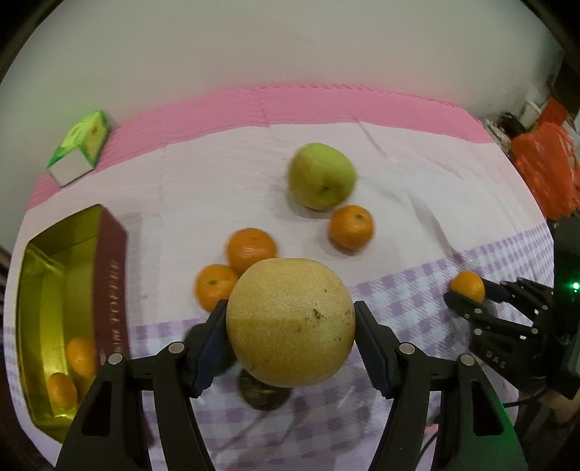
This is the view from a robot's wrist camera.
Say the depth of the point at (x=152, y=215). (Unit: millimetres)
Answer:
~212mm
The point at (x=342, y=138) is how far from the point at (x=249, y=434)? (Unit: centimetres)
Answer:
~35.8cm
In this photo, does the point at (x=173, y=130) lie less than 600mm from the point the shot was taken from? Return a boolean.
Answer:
True
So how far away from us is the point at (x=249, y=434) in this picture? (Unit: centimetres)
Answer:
~12.5cm
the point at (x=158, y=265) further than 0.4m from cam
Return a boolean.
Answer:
False
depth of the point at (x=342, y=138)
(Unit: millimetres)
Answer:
~289mm
